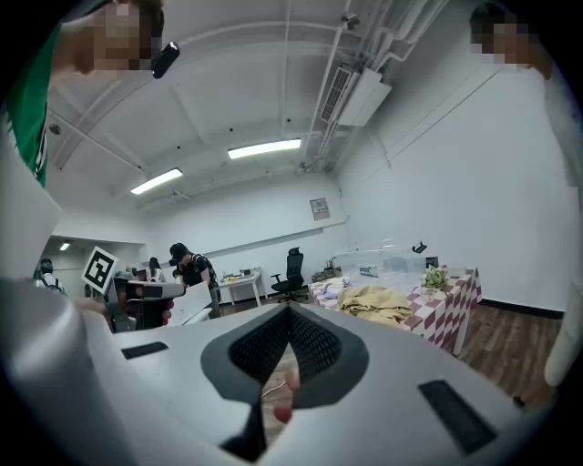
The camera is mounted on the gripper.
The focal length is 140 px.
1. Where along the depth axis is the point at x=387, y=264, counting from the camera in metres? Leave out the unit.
0.71
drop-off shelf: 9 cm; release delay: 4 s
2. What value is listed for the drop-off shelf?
The drop-off shelf is listed as 9 cm.
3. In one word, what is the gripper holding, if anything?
Nothing
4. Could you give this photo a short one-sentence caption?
A gripper's wide-angle view shows people in a white-walled room with a checkered table and an office chair.
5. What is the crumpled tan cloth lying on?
The table with the checkered cloth
